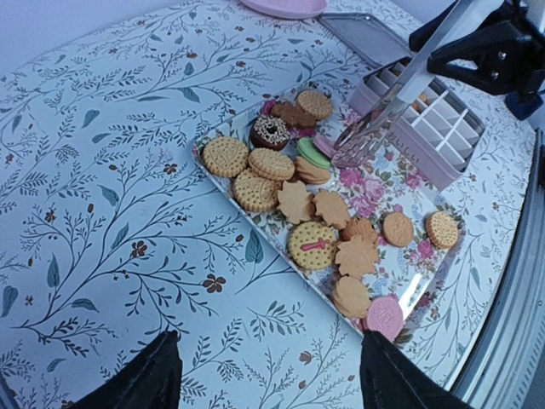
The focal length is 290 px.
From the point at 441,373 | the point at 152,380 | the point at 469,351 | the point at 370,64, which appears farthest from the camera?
the point at 370,64

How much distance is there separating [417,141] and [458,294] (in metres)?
0.19

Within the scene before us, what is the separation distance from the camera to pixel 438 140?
0.33 metres

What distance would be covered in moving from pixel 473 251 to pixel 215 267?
12.90 inches

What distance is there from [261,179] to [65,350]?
248mm

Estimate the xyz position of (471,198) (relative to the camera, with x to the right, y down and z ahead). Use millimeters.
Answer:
(301, -2, 364)

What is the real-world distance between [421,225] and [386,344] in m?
0.28

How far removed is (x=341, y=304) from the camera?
0.23 m

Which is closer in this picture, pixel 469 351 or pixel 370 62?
pixel 469 351

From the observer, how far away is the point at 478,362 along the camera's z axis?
253 mm

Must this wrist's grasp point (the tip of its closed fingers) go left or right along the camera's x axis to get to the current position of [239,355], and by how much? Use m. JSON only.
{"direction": "left", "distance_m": 0.026}

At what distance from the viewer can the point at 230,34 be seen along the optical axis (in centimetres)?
42.2

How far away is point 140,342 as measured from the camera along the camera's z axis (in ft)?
0.68

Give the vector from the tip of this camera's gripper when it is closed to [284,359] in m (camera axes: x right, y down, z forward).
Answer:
(0.012, 0.085, 0.132)

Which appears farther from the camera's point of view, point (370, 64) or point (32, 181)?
point (370, 64)

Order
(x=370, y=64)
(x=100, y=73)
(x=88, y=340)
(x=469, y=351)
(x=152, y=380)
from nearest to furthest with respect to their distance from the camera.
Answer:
(x=152, y=380) → (x=88, y=340) → (x=469, y=351) → (x=100, y=73) → (x=370, y=64)

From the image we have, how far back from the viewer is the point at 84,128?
28.9cm

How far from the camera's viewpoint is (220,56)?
15.31 inches

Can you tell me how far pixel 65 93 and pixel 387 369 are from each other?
0.44 m

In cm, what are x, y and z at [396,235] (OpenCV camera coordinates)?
(13.7, 3.8, 29.3)

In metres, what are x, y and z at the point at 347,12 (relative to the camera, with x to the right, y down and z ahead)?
(0.183, -0.441, 0.567)

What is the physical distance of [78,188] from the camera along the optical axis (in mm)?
256

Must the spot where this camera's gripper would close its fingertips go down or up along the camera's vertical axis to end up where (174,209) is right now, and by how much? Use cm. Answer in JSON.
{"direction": "up", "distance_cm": 4.3}

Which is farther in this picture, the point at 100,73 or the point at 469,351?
the point at 100,73

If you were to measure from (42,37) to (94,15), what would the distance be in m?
0.10

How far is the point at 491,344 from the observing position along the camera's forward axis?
0.26 meters

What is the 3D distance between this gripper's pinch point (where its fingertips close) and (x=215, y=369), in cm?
15.3
